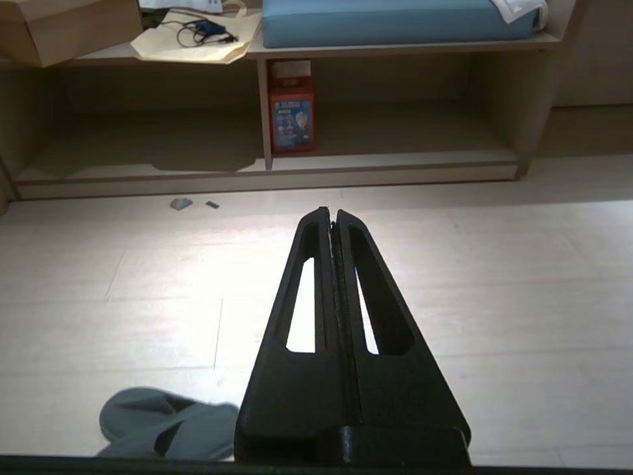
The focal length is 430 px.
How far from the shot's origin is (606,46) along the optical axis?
1.666m

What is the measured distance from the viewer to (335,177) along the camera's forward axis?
4.331 feet

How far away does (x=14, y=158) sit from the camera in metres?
1.234

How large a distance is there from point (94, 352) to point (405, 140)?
3.617 ft

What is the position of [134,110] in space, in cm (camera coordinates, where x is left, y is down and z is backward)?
(68.4, -47.9, -157.9)

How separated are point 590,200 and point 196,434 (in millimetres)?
1253

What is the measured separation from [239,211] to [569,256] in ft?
2.903

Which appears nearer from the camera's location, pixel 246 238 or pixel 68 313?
pixel 68 313

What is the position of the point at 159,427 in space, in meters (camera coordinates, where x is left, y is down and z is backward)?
(0.266, 0.320, -0.704)

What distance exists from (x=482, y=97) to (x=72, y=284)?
1446 mm

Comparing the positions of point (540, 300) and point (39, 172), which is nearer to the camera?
point (540, 300)

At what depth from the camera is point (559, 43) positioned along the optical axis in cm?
113.4

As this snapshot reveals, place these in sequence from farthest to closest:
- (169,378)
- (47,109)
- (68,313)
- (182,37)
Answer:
(47,109)
(182,37)
(68,313)
(169,378)

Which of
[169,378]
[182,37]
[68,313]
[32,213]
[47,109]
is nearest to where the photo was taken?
[169,378]

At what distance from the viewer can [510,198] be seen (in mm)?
1313

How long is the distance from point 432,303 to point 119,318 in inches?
28.31

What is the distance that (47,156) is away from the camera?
4.344ft

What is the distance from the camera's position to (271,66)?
52.13 inches

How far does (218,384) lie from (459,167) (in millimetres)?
953

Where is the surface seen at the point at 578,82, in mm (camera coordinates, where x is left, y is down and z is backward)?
(-1035, -612, -1744)

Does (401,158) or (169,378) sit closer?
(169,378)

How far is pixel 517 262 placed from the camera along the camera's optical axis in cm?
109.9

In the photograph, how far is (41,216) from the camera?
1.208 m
